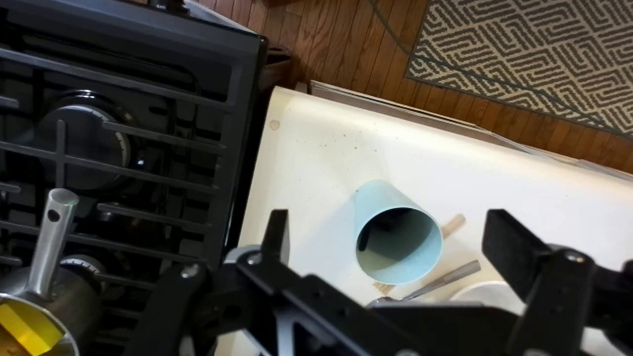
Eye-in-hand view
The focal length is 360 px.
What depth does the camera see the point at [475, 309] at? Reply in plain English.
The point at [475, 309] lies at roughly 0.095m from the camera.
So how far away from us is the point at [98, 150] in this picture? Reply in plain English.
Measured from the camera, the point at [98, 150] is 0.441m away.
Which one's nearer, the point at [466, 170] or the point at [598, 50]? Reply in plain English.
The nearer to the camera, of the point at [466, 170] and the point at [598, 50], is the point at [466, 170].
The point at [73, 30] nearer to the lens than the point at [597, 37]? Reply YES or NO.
YES
